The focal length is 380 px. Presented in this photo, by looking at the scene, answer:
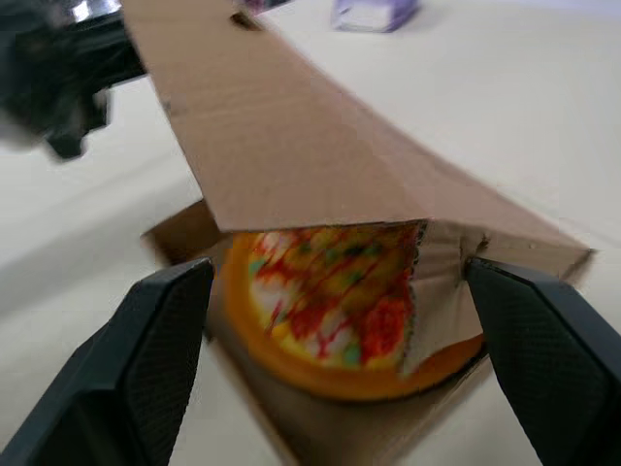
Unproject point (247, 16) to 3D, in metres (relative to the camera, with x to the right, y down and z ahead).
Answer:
(-0.029, -0.103, 0.177)

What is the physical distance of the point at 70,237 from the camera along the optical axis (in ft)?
1.043

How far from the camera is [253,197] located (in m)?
0.084

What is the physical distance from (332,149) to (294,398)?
0.153m

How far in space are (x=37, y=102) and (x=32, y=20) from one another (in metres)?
0.035

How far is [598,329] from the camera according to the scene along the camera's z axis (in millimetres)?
63

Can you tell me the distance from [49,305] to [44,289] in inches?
0.72

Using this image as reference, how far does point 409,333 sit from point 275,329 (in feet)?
0.390

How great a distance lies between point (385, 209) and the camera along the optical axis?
0.293 feet

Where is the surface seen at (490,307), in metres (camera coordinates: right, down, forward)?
(0.042, 0.017, 0.089)

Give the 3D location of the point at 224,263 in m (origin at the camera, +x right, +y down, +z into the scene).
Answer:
(-0.062, 0.020, 0.276)

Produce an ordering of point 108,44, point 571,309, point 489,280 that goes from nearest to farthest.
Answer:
point 571,309 → point 489,280 → point 108,44

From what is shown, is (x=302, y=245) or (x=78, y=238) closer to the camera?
(x=302, y=245)

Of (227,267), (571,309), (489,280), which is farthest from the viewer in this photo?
(227,267)

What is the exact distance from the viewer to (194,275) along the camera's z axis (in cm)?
8.6

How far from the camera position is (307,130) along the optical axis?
108 mm

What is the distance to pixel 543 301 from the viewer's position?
6.9cm

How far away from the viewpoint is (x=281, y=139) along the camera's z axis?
0.103 meters

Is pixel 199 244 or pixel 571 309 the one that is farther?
pixel 199 244

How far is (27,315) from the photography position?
10.40 inches

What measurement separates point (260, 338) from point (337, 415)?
0.058 metres

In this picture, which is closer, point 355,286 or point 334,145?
point 334,145
